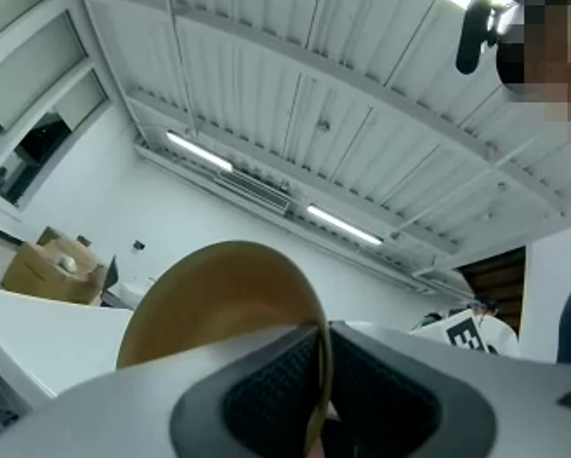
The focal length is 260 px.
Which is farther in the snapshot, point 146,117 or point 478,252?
point 146,117

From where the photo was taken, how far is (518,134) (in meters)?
1.595

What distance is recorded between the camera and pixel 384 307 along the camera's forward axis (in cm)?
470.0

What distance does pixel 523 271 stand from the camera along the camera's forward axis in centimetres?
271.0

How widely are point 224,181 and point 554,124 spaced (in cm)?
449.7

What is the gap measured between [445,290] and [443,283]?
0.137 meters

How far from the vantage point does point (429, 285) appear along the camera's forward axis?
14.794ft

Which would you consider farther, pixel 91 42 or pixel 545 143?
pixel 91 42

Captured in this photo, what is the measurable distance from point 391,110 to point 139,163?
485.0 centimetres

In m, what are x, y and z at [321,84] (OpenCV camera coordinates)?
(0.320, -1.340, 2.176)

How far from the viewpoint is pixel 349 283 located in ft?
15.646

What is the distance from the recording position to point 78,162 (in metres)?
3.470

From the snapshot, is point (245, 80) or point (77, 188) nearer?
point (245, 80)

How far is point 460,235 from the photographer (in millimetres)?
3249

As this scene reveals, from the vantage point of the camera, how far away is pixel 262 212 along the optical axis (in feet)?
15.407

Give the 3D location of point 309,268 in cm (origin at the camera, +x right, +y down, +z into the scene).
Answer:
(43.7, 72.0, 477.8)

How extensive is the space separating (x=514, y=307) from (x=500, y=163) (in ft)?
8.661

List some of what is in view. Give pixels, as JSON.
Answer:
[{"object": "bowl", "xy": [219, 299]}]
